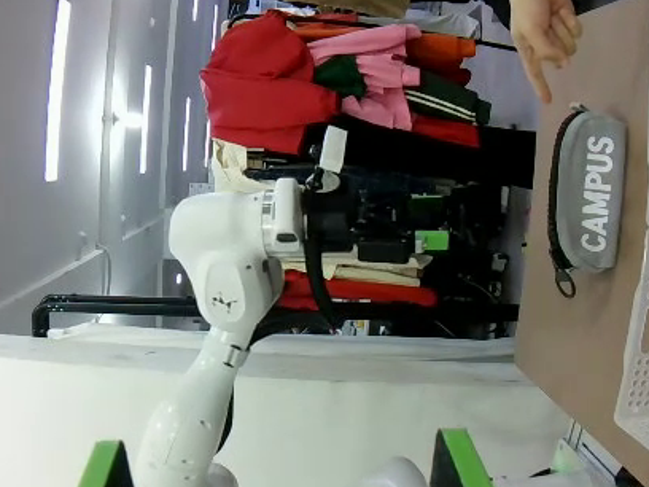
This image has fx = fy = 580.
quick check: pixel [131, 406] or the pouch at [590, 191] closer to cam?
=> The pouch at [590, 191] is the nearer one.
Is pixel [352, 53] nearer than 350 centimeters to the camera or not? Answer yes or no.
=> yes
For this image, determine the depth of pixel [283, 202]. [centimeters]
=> Its depth is about 64.0 centimeters.
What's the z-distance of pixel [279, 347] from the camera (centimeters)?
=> 214.2 centimeters from the camera.
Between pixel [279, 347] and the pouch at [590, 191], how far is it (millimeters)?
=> Somewhere around 1597 millimeters.
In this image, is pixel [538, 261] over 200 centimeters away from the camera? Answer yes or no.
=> no
